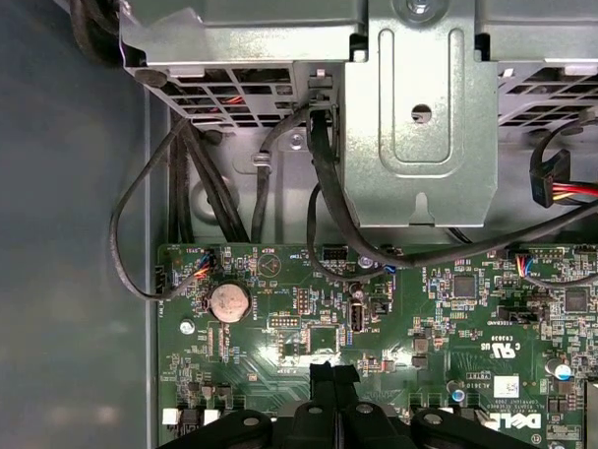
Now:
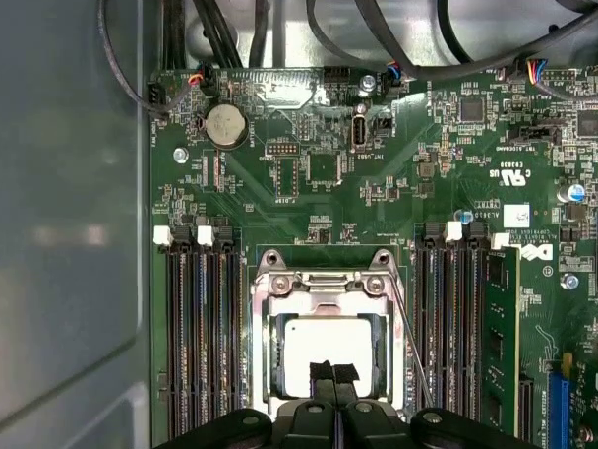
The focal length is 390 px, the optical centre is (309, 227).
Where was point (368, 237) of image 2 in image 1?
hidden
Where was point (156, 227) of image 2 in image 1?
[165, 405]
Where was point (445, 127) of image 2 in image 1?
[438, 303]
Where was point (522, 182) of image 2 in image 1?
[512, 355]
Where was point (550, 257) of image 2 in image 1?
[538, 425]
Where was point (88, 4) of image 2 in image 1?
[100, 234]
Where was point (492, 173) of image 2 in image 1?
[483, 346]
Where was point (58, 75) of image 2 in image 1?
[75, 327]
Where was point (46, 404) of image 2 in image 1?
out of view
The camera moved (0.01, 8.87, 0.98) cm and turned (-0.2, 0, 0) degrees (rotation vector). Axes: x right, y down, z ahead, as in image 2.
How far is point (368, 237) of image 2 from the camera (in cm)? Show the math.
Same point in image 1: hidden, so can't triangulate
Depth by eye ≈ 19.5 cm
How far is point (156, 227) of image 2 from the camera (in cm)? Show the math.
Same point in image 1: (165, 405)
Lens distortion: small
With the camera's turn undone = (165, 405) rotated by (0.2, 0, 0) degrees = (165, 403)
Shift in y = 403 - 227 = 176 px
Pixels from centre = 403 - 227 = 176 px
Depth = (focal length × move down - pixels from centre × move ahead) / shift = (390 × 8.87 - 176 × 0.98) / 176 = (3459.3 - 172.48) / 176 = 3286.82 / 176 = 18.7 cm
